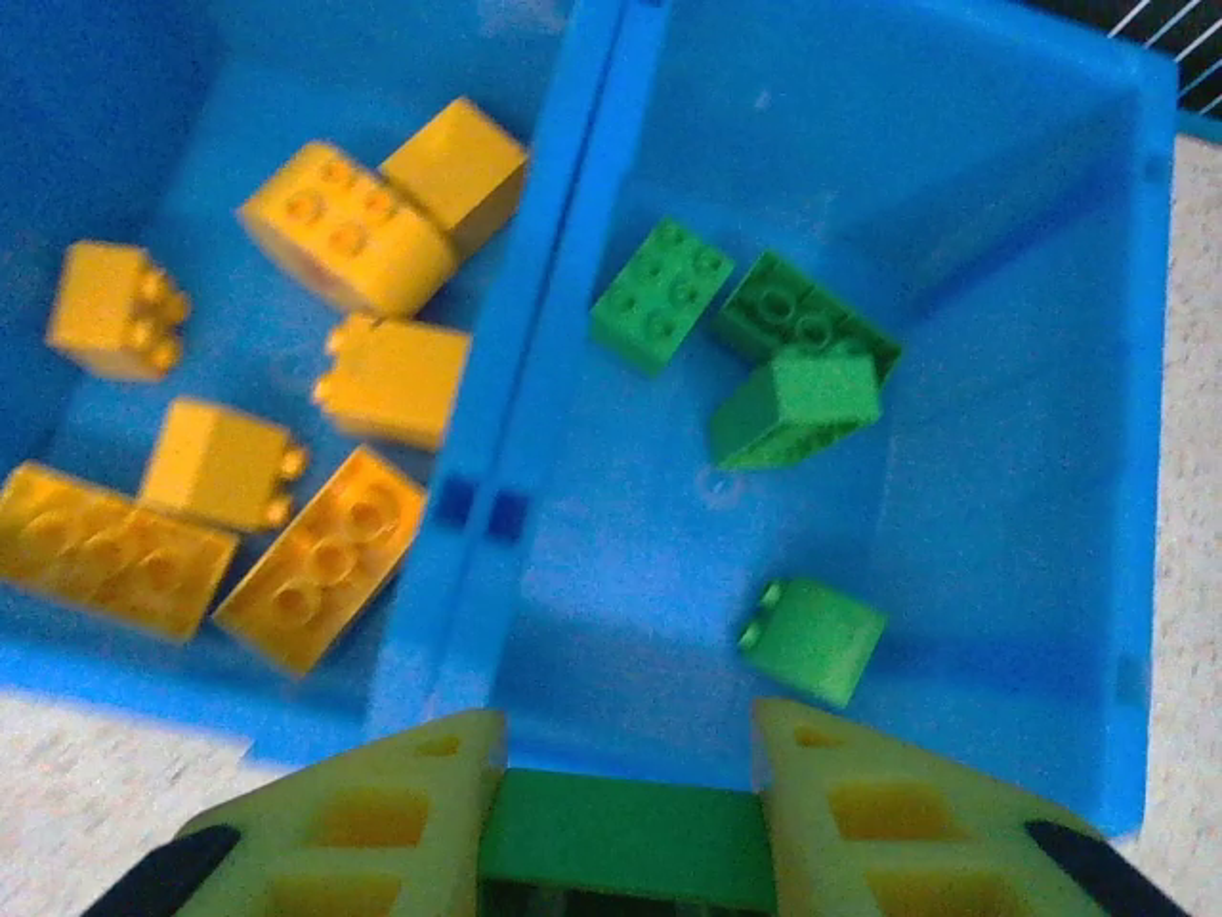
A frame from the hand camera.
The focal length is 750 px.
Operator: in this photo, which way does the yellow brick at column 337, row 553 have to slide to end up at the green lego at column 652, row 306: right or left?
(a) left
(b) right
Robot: (b)
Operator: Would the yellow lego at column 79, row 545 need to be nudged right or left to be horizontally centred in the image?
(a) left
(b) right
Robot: (b)
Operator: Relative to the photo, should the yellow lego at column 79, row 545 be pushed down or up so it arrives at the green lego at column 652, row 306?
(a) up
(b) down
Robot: (a)
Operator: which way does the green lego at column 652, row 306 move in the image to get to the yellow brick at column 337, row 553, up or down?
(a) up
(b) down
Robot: (b)
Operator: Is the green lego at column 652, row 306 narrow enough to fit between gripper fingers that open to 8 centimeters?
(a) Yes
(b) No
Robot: (a)
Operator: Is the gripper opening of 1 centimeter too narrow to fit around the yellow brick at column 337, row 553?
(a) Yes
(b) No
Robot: (a)
